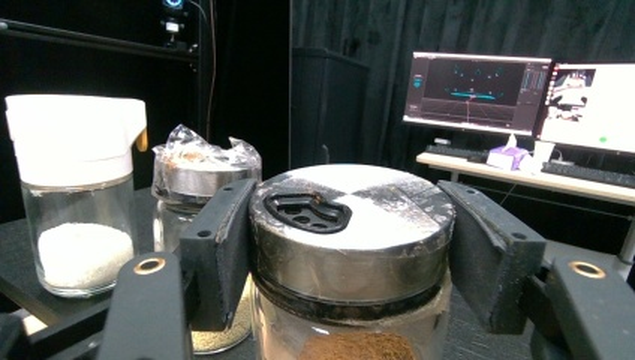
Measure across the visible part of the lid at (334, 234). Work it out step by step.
Actual size ~ 4.1 cm
Edges: (255, 234), (450, 234)
Size in the image = 450 - 255 = 195 px
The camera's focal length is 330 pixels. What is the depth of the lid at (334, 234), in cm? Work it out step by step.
Distance from the camera = focal length * actual size / size in the image = 330 * 4.1 / 195 = 6.9 cm
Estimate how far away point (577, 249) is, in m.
1.518
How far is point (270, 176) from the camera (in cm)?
150.2
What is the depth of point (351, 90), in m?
1.815
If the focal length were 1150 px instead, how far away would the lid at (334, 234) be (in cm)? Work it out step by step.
Distance from the camera = focal length * actual size / size in the image = 1150 * 4.1 / 195 = 24.2 cm
